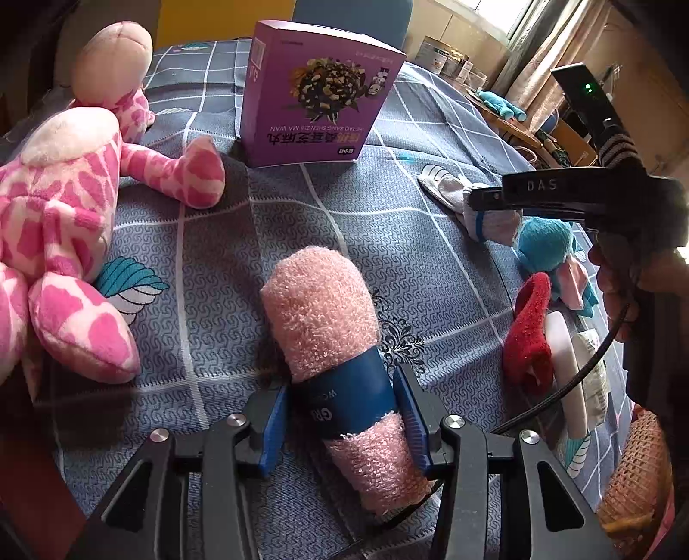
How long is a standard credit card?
A standard credit card is about 8.6 centimetres long.
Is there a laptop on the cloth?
No, there is no laptop on the cloth.
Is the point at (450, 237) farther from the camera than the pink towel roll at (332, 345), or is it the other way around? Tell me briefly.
The point at (450, 237) is the farther one.
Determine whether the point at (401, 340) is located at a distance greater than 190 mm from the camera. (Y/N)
N
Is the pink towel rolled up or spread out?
The pink towel is rolled up.
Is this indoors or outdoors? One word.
Indoors
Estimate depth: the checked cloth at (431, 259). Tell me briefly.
Around 190 mm.
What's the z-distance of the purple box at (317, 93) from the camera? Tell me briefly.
I'd estimate 142 mm.
